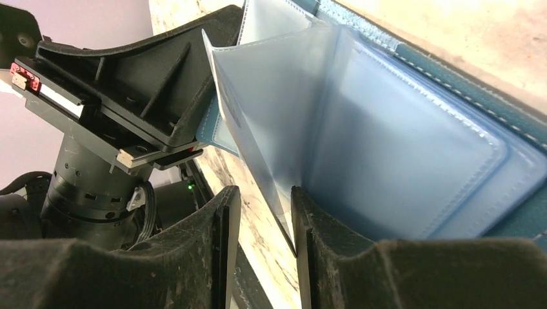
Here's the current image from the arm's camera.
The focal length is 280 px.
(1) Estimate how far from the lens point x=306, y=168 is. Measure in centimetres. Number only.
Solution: 13.5
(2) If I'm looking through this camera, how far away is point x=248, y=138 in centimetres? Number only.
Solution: 12.2
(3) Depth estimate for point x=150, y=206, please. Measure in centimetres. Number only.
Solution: 19.4
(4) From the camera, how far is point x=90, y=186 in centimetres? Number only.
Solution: 16.9
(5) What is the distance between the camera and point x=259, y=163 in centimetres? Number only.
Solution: 13.1
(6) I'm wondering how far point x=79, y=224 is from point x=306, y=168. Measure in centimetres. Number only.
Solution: 15.1
